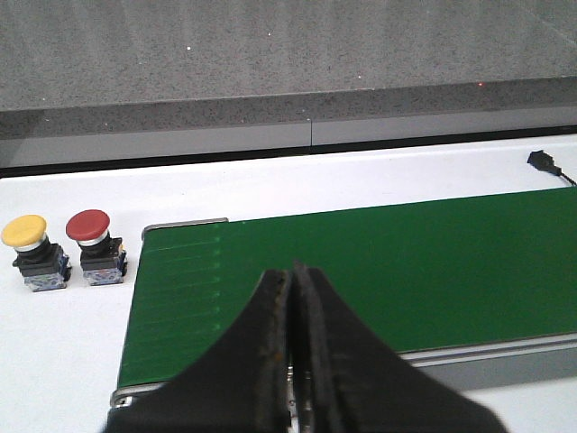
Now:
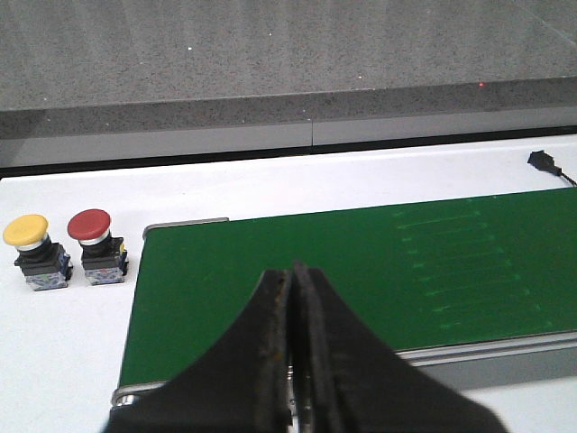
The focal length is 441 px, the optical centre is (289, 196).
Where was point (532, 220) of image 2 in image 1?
[533, 220]
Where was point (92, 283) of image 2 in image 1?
[91, 284]
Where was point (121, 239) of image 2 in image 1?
[120, 240]
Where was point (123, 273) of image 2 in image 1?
[121, 274]
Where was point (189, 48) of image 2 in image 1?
[188, 47]
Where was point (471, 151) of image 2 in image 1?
[470, 150]
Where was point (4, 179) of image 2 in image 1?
[3, 179]
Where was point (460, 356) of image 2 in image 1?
[461, 357]
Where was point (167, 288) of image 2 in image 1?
[166, 288]
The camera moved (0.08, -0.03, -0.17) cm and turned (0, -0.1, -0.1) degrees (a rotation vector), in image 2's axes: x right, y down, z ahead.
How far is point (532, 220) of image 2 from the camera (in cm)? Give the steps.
Match in image 1: (533, 220)
Lens distortion: small
With the camera's turn undone = (533, 220) rotated by (0, 0.1, 0.1) degrees = (534, 220)
Shift in x = 534 - 532 = 2 px, too small to triangulate
Estimated depth ≈ 40.5 cm
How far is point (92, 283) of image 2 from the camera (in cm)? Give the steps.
Match in image 1: (91, 284)
Lens distortion: small
With the camera's turn undone = (91, 284) rotated by (0, 0.1, 0.1) degrees = (92, 284)
Shift in y = 284 - 283 = 1 px, too small to triangulate
Estimated depth ≈ 45.1 cm
